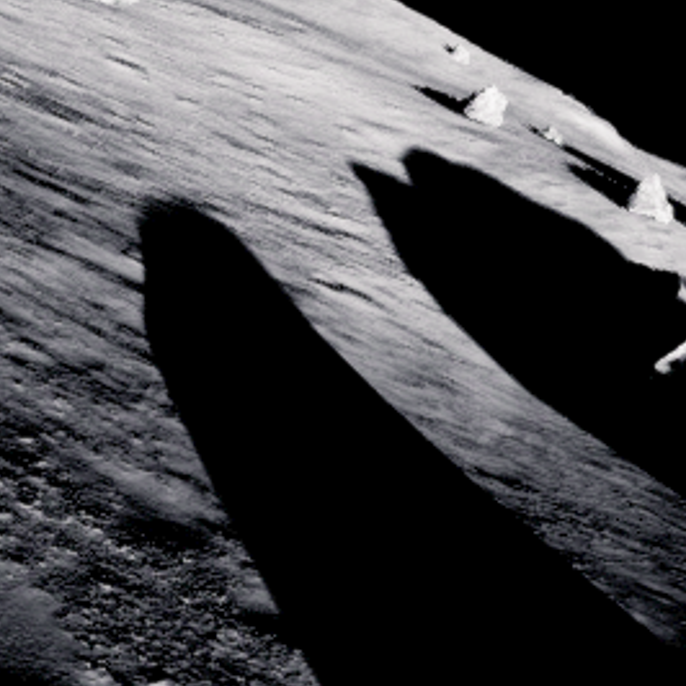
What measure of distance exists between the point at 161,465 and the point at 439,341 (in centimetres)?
1289

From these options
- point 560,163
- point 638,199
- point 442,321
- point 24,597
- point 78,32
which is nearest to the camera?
point 24,597

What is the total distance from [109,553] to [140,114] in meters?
21.3

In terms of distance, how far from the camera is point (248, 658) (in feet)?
17.7

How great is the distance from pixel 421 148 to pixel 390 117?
283 centimetres

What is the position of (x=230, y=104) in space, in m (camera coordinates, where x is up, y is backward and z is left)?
(8.96, -30.82, 4.35)

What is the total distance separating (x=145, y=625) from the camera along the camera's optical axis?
16.6ft

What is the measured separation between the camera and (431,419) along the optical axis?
14275mm

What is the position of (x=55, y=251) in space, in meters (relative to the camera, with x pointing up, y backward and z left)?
(1.41, -12.01, 4.41)

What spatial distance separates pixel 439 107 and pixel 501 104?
2910mm

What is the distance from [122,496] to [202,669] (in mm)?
1908

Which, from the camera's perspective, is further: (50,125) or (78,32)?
(78,32)

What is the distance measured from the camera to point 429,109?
136 ft

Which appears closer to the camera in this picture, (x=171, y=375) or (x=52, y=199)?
(x=171, y=375)

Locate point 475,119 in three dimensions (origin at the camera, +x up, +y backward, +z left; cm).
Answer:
(1083, -4245, -598)

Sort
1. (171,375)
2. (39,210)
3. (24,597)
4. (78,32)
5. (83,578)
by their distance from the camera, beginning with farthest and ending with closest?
(78,32) > (39,210) > (171,375) > (83,578) > (24,597)

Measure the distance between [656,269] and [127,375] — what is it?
85.9 ft

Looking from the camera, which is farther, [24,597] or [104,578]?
[104,578]

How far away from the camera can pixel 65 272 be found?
11410 mm

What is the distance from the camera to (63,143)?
726 inches

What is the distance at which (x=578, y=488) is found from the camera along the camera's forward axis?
14.3 meters

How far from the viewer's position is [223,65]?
35.2 meters

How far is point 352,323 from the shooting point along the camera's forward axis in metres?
17.5
